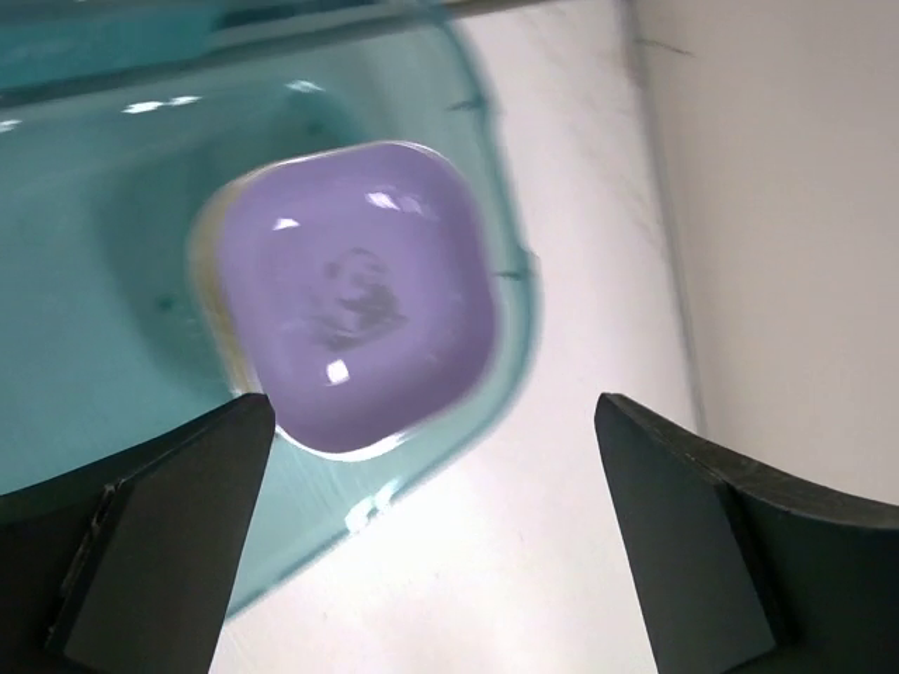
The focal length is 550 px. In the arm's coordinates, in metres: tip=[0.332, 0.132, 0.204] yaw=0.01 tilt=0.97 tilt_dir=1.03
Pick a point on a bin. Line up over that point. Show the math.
Bin: pixel (114, 211)
Going straight down, the gripper lands at: (256, 354)
Offset right in the picture ≈ -0.051 m
Offset up in the picture ≈ 0.070 m
Picture right, in the arm's axes = (cos(yaw), sin(yaw)) = (cos(0.01), sin(0.01)) = (1.000, 0.010)
Picture up, in the arm's axes = (-sin(yaw), cos(yaw)) = (-0.010, 1.000)
Move = offset right × picture right + offset up × picture up = -0.051 × (1.000, 0.010) + 0.070 × (-0.010, 1.000) = (-0.052, 0.069) m
Target = tip + move = (0.332, 0.132) + (-0.052, 0.069) = (0.280, 0.201) m
Distance to move = √((-0.052)² + 0.069²) = 0.086 m
Lined up before moving (within 0.02 m)? 0.086 ≥ 0.02, so no
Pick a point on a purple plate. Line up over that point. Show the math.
Purple plate: pixel (358, 316)
Going straight down, the gripper lands at: (256, 354)
Offset right in the picture ≈ 0.060 m
Offset up in the picture ≈ 0.015 m
Picture right, in the arm's axes = (cos(yaw), sin(yaw)) = (cos(0.01), sin(0.01)) = (1.000, 0.010)
Picture up, in the arm's axes = (-sin(yaw), cos(yaw)) = (-0.010, 1.000)
Move = offset right × picture right + offset up × picture up = 0.060 × (1.000, 0.010) + 0.015 × (-0.010, 1.000) = (0.060, 0.016) m
Target = tip + move = (0.332, 0.132) + (0.060, 0.016) = (0.392, 0.148) m
Distance to move = √(0.060² + 0.016²) = 0.062 m
Lined up before moving (within 0.02 m)? 0.062 ≥ 0.02, so no
